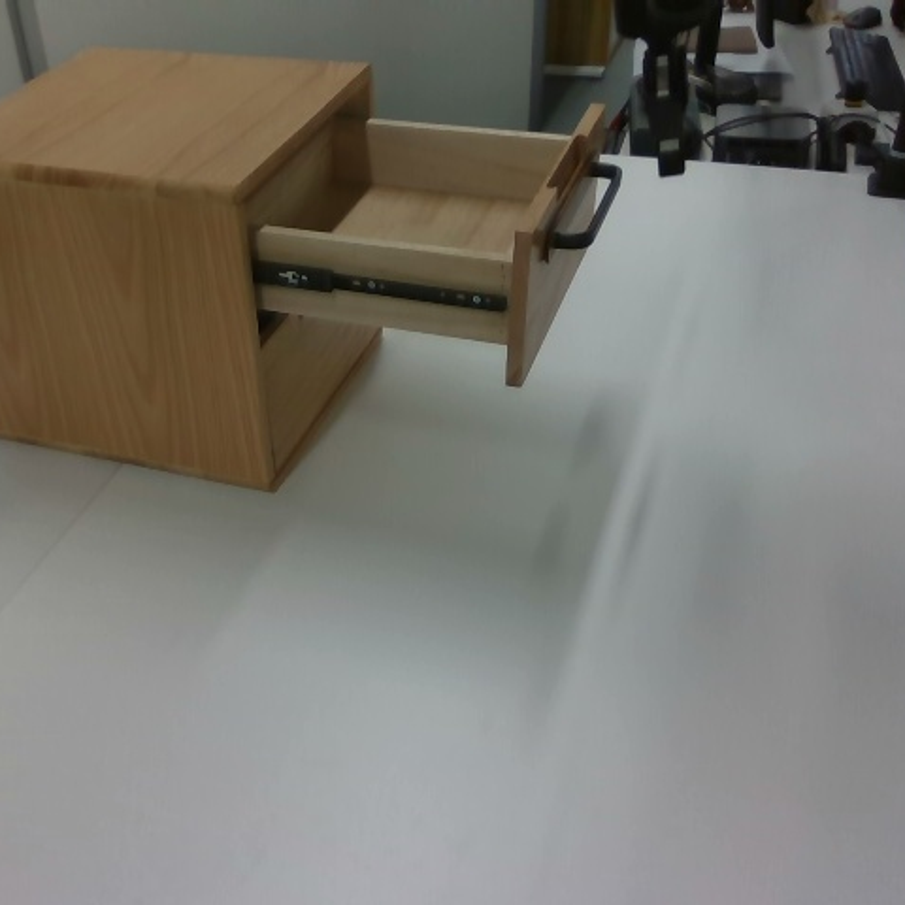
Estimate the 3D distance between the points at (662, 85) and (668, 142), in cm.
8.0
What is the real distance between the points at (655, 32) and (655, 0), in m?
0.03
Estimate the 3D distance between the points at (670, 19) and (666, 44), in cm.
1.9
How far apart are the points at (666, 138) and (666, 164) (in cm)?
2.4
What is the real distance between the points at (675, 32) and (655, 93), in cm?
4.9
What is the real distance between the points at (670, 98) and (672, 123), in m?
0.04
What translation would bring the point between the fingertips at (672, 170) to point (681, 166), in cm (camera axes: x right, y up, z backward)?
0.5, 0.1, 1.1
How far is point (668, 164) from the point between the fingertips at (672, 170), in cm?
1.7
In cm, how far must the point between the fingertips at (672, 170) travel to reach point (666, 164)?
1.8
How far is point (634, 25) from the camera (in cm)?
93.9
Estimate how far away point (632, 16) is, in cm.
93.6
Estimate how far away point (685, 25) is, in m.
0.93
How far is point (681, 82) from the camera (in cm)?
96.8
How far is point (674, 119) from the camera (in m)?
0.96
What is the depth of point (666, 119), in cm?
96.4
